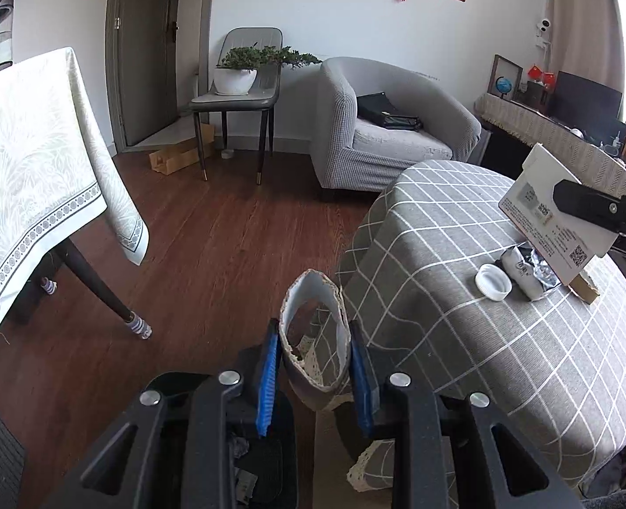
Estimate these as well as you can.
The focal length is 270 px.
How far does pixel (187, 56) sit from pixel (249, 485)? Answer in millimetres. 2992 mm
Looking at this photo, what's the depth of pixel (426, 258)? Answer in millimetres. 192 mm
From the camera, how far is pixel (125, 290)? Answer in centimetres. 74.1 cm
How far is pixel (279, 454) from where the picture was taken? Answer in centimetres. 46.0 cm
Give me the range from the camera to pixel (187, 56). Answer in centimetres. 186.1 cm
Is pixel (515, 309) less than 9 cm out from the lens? no
